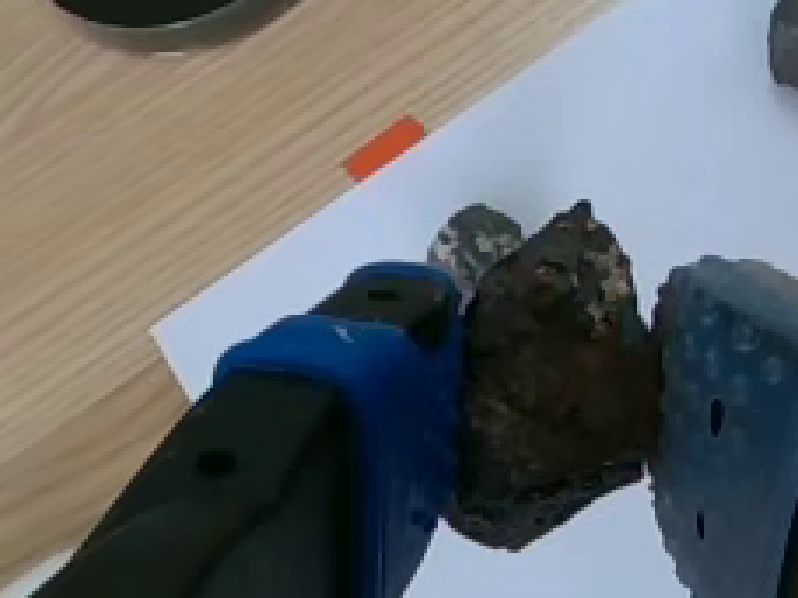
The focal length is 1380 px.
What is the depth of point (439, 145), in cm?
30.8
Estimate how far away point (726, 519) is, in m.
0.127
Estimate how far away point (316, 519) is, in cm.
10.8
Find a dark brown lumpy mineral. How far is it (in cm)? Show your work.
Position in the image: (558, 354)
Edge pixels: (465, 369), (661, 386)
Size in pixels = √((661 - 465)² + (386 - 369)²) = 197 px
Real size ≈ 2.0 cm
Distance from the camera = focal length × real size / size in pixels = 1380 × 2.0 / 197 = 14.0 cm
